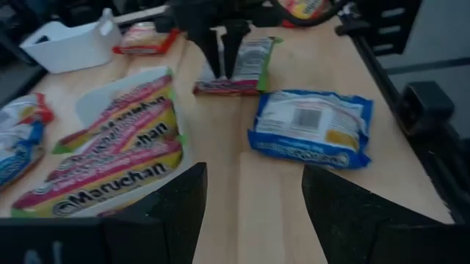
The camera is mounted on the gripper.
Which direction, right or left, is a sideways-moving arm going if it passes over the blue packet at (22, 151) before the blue-white packet at (311, 130)?
Answer: Right.
Measuring each object's horizontal distance from the right edge of the image, which is closer, the blue-white packet at (311, 130) or the blue packet at (22, 151)?
Answer: The blue-white packet.
Would pulling the white plastic tray at (93, 102) to the left bring it closer to the centre of the photo?
Answer: No.
